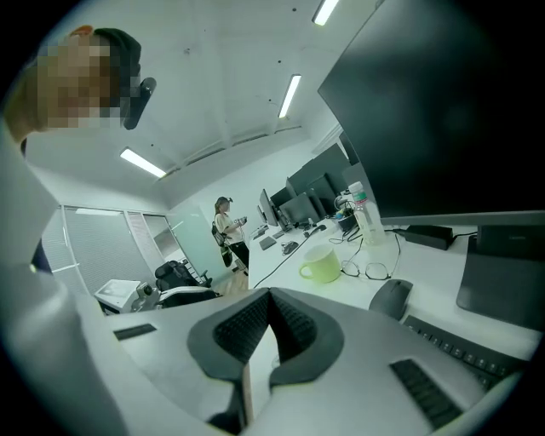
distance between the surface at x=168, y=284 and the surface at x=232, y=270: 1.85 meters
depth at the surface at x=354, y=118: 0.17 meters
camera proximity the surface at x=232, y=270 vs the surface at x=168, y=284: the surface at x=168, y=284
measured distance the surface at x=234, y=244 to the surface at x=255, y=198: 1.78 meters
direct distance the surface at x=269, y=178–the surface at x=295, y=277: 3.50 meters
